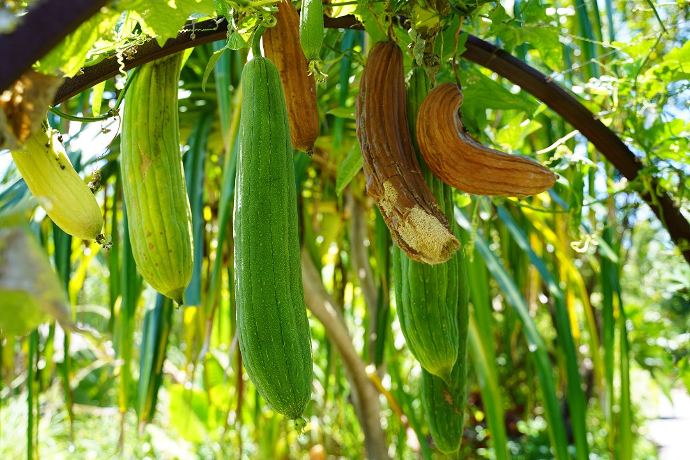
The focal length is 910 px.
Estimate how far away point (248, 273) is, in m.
0.911
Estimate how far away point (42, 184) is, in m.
0.923
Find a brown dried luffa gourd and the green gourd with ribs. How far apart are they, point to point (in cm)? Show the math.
Brown dried luffa gourd: at (397, 161), depth: about 99.3 cm
Green gourd with ribs: at (269, 246), depth: about 91.0 cm
Gap across the image: about 16.0 cm
Depth gap = 99.3 - 91.0 = 8.3 cm
Straight-line distance = sqrt(gap across the image^2 + depth gap^2) = sqrt(16.0^2 + 8.3^2) = 18.0 cm
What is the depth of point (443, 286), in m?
1.047
